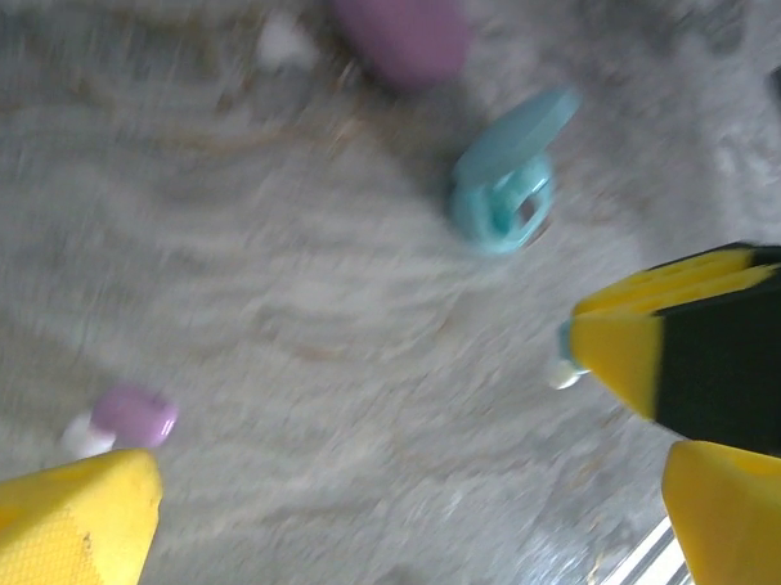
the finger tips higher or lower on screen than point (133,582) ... Higher.
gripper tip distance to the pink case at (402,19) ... 15.9 cm.
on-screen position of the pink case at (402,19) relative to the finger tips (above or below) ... Above.
